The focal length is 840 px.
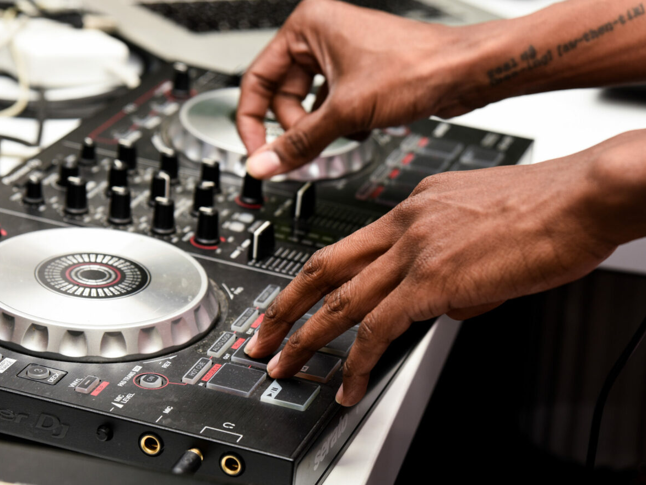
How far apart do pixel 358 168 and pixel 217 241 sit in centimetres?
26

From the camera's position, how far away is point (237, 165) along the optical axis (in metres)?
0.91

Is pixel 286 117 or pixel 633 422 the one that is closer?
pixel 286 117

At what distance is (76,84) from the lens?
4.10 feet

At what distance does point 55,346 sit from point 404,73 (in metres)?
0.49

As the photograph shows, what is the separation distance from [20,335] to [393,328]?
0.26 meters

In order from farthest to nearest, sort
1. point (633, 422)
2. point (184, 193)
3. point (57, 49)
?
point (633, 422), point (57, 49), point (184, 193)

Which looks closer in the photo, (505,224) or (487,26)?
(505,224)

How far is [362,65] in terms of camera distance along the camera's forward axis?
904 mm

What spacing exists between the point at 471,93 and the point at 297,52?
212 mm

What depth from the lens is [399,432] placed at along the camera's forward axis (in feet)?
2.22

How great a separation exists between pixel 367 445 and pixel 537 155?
2.04 ft

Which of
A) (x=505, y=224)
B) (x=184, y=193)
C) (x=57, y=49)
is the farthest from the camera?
(x=57, y=49)

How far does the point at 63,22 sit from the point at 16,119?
0.29 meters

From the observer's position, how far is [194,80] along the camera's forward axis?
1146 mm

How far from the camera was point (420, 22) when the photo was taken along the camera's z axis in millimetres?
944

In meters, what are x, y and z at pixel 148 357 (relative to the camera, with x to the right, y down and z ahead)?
(-0.12, 0.08, 0.59)

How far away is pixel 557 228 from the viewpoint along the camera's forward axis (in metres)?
0.50

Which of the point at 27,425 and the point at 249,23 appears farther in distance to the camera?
the point at 249,23

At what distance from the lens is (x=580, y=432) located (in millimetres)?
1497

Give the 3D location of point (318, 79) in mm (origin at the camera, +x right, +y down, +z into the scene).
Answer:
(-8, -266, 1371)

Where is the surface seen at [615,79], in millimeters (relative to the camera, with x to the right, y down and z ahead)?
(322, -179, 918)

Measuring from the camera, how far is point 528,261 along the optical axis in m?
0.50
